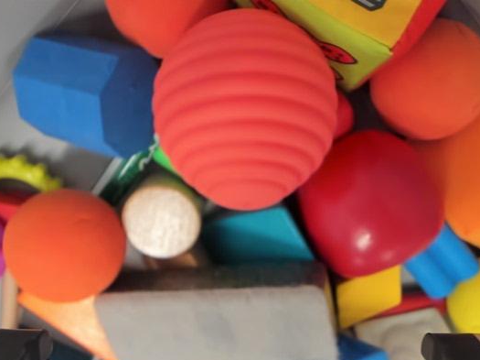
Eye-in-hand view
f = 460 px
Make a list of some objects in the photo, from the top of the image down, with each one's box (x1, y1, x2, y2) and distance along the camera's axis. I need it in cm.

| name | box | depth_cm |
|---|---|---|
| red ridged ball | [154, 9, 337, 210] | 16.8 |
| blue toy brick | [13, 34, 158, 158] | 20.8 |
| wooden cylinder | [122, 174, 201, 258] | 24.9 |
| orange ball | [3, 190, 126, 301] | 22.2 |
| blue toy brick | [201, 205, 315, 264] | 25.1 |
| blue toy brick | [404, 224, 480, 299] | 27.9 |

